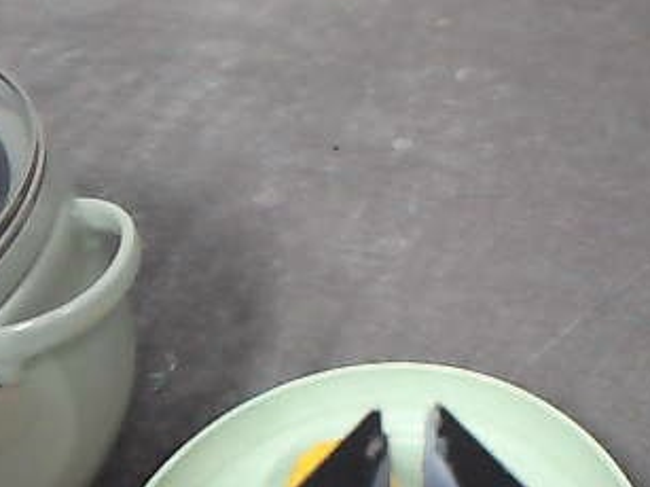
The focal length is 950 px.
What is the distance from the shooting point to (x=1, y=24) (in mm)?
772

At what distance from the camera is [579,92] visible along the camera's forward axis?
0.585 meters

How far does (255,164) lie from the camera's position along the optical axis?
0.579 meters

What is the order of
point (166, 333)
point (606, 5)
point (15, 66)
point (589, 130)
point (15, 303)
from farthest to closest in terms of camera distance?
point (15, 66), point (606, 5), point (589, 130), point (166, 333), point (15, 303)

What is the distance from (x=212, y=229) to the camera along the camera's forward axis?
53.6 centimetres

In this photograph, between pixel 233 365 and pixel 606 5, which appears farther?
pixel 606 5

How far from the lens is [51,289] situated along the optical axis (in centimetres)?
34.2

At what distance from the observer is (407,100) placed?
608mm

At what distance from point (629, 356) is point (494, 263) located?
89 millimetres

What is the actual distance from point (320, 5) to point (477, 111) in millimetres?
194

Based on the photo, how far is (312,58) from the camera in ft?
2.184

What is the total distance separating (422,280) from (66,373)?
19.5 cm

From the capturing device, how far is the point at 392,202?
1.745 ft

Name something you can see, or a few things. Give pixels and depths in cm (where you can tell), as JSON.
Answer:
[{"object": "plate", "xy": [560, 473], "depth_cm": 36.5}, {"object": "corn", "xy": [312, 469]}]

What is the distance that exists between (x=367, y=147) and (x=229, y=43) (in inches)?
6.99

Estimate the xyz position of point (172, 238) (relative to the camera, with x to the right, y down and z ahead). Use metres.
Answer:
(-0.084, -0.003, 0.536)

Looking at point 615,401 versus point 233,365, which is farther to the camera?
point 233,365

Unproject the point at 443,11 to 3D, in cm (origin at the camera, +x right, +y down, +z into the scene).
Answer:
(8.6, -16.9, 69.0)
